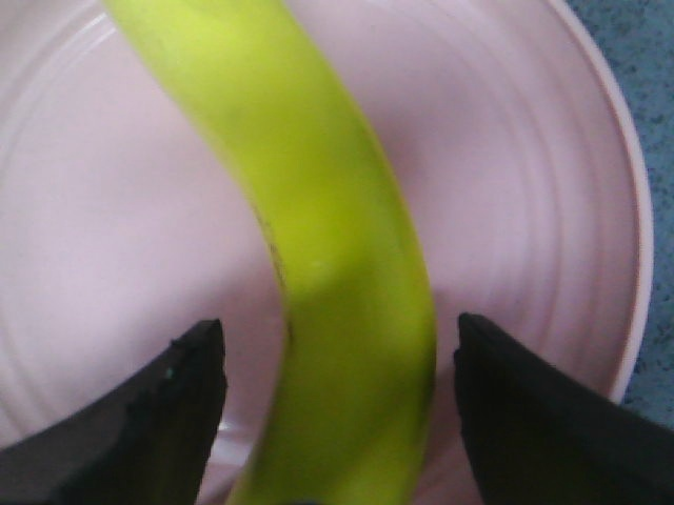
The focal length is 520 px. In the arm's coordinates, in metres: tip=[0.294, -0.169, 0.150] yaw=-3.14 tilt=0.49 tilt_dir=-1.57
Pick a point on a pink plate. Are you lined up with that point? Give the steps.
Pink plate: pixel (492, 102)
Going straight down, the gripper lands at: (335, 378)
Error right in the picture ≈ 0.044 m
Error up in the picture ≈ 0.076 m
Picture right, in the arm's axes = (cos(yaw), sin(yaw)) = (cos(-3.14), sin(-3.14)) = (-1.000, -0.002)
Picture up, in the arm's axes = (-sin(yaw), cos(yaw)) = (0.002, -1.000)
Move = error right × picture right + error up × picture up = 0.044 × (-1.000, -0.002) + 0.076 × (0.002, -1.000) = (-0.044, -0.076) m
Target = tip + move = (0.294, -0.169) + (-0.044, -0.076) = (0.250, -0.245) m
Distance to move = √((-0.044)² + (-0.076)²) = 0.088 m
Lined up (within 0.02 m)? 0.088 ≥ 0.02, so no
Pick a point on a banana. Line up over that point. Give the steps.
Banana: pixel (342, 441)
Going straight down, the gripper lands at: (335, 378)
Error right in the picture ≈ 0.002 m
Error up in the picture ≈ -0.011 m
Picture right, in the arm's axes = (cos(yaw), sin(yaw)) = (cos(-3.14), sin(-3.14)) = (-1.000, -0.002)
Picture up, in the arm's axes = (-sin(yaw), cos(yaw)) = (0.002, -1.000)
Move = error right × picture right + error up × picture up = 0.002 × (-1.000, -0.002) + (-0.011) × (0.002, -1.000) = (-0.002, 0.011) m
Target = tip + move = (0.294, -0.169) + (-0.002, 0.011) = (0.292, -0.158) m
Distance to move = √((-0.002)² + 0.011²) = 0.011 m
Already lined up (within 0.02 m)? 0.011 < 0.02, so yes
